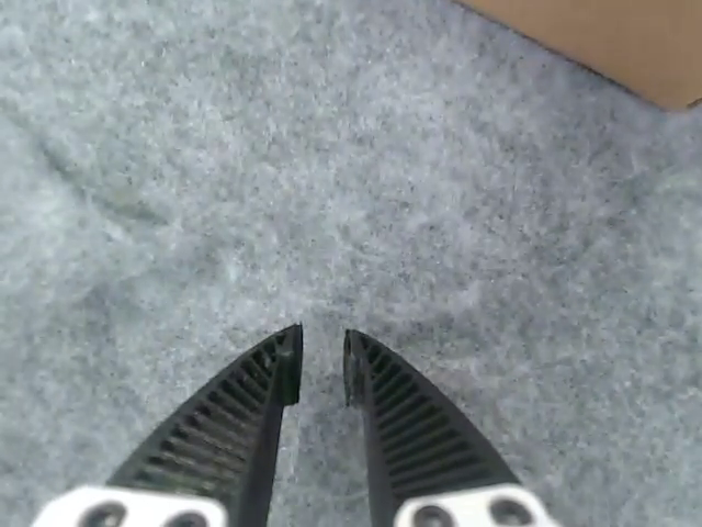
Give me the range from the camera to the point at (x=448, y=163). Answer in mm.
151 mm

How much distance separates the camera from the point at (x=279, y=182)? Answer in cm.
14.7 cm

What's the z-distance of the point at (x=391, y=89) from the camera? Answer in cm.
15.1 cm

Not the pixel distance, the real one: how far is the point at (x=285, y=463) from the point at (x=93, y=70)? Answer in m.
0.125 m

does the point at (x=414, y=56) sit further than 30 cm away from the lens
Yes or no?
No

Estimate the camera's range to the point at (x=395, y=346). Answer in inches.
5.7 in

